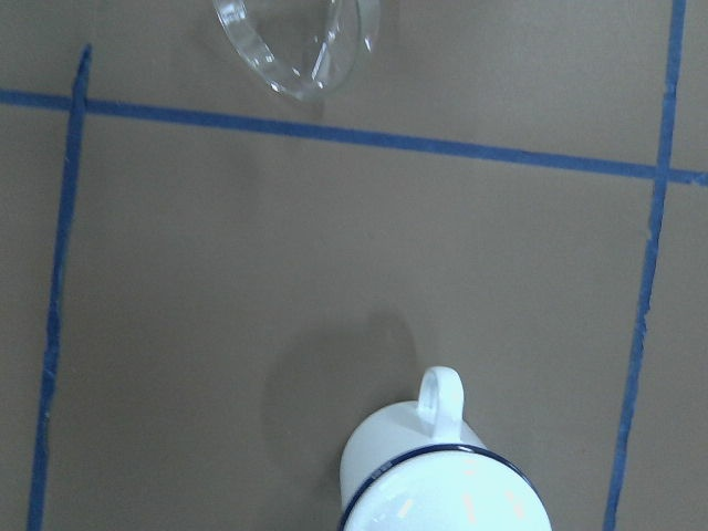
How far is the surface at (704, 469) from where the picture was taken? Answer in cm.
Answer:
37.2
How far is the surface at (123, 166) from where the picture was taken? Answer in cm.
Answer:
33.6
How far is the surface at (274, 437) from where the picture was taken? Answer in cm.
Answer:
35.0
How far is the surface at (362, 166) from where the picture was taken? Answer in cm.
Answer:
34.6
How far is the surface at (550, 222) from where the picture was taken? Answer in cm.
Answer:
35.6
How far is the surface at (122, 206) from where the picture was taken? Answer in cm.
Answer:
33.7
